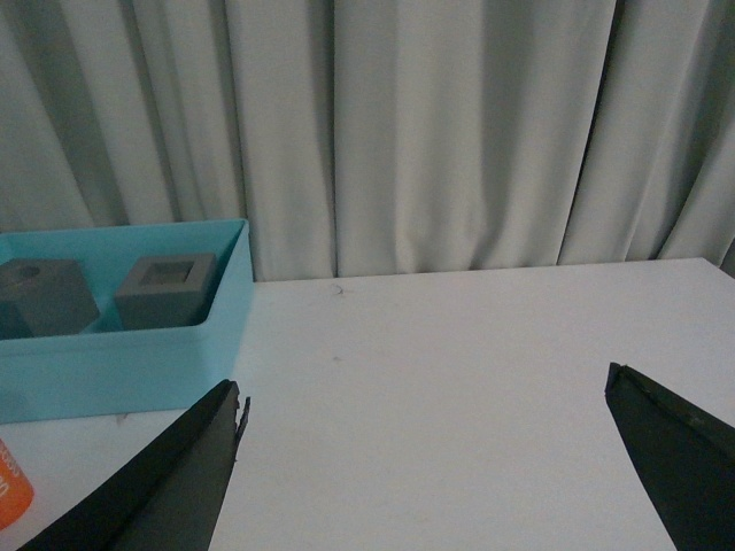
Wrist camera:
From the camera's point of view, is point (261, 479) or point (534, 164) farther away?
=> point (534, 164)
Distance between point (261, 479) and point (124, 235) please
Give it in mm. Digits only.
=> 372
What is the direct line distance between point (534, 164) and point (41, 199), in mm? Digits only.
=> 617
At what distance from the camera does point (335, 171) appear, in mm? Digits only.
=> 572
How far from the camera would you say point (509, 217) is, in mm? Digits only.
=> 622
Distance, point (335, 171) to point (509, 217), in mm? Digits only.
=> 243
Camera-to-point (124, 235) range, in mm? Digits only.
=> 581
